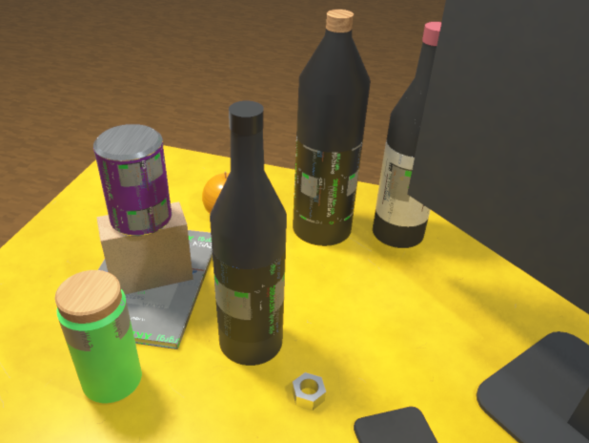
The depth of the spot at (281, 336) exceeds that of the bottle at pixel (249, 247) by 11.9 cm.
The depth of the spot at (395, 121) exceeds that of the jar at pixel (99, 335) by 19.1 cm.
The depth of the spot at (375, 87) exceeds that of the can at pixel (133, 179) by 222.3 cm.
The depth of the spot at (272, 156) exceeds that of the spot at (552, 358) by 162.6 cm.
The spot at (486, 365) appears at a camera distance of 64.8 cm.
